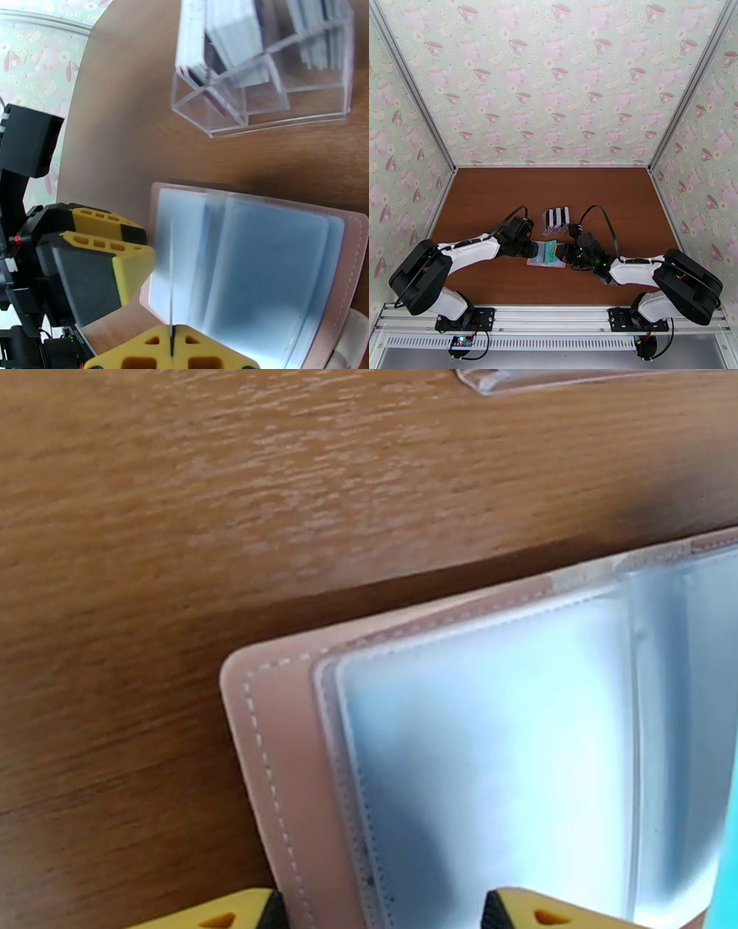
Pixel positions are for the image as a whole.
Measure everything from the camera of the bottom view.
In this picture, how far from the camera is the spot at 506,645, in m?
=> 0.099 m
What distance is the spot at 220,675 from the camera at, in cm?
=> 8.8 cm
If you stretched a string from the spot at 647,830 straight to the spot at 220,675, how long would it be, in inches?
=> 3.8 in
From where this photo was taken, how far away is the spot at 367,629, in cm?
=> 9.2 cm
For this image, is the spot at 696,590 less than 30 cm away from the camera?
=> yes
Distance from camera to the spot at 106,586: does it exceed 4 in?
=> no
